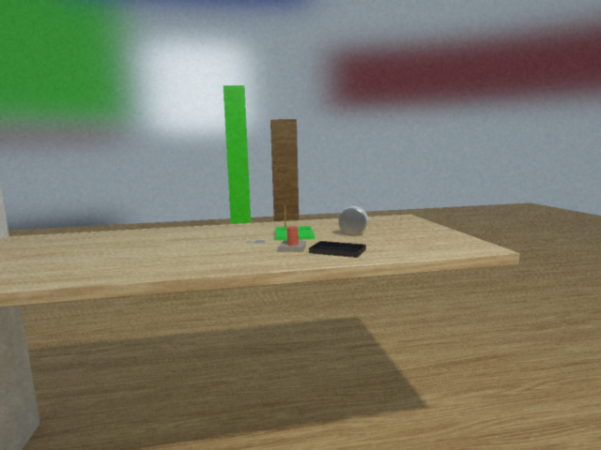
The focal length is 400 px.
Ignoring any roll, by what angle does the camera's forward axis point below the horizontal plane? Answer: 11°
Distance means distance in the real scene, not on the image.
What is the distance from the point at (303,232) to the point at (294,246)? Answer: 17.4 centimetres
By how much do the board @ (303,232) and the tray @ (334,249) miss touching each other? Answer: 7.7 centimetres
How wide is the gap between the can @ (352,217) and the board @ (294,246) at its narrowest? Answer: 15.7 centimetres
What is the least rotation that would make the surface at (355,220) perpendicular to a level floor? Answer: 0°
